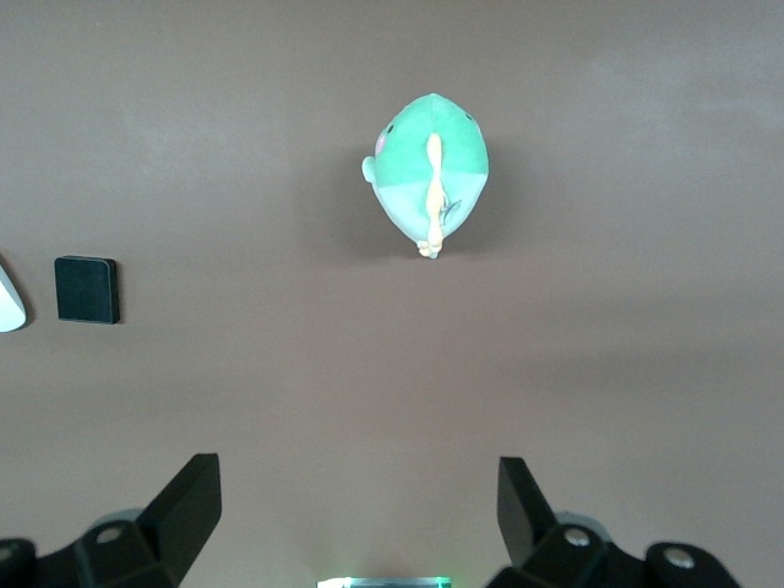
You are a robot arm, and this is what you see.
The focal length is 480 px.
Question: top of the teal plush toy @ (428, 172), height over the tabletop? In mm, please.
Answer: It reaches 181 mm.

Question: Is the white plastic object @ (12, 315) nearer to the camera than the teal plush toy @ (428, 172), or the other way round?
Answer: The teal plush toy is closest.

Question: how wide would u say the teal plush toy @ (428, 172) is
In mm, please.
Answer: It measures about 106 mm.

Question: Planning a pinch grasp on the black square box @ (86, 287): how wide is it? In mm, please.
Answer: My estimate is 78 mm.

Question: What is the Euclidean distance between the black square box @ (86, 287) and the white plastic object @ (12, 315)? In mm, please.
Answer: 115 mm or so.

